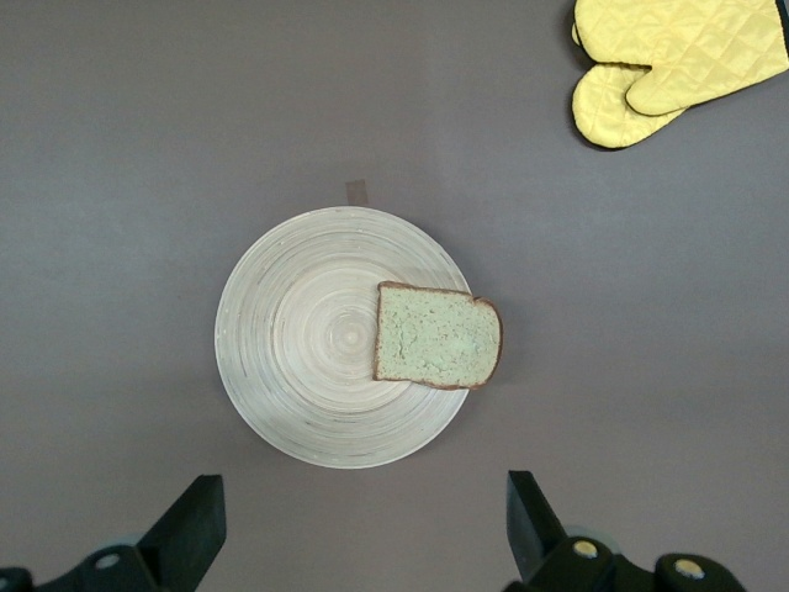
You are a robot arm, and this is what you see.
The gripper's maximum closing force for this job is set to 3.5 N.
(1) Quick one: depth of the plate seen at (297, 358)? Give it in inches.
Solution: It's roughly 22.7 in from the lens.
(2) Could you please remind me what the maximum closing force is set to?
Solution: 3.5 N
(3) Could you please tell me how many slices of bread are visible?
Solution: One slice
(4) sideways move needed to align with the plate seen at (297, 358)? Give it in inches.
Solution: Around 4.4 in left.
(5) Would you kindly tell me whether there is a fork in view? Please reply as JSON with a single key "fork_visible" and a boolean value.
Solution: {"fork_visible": false}
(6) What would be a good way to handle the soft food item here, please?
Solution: Grip it gently by the crust
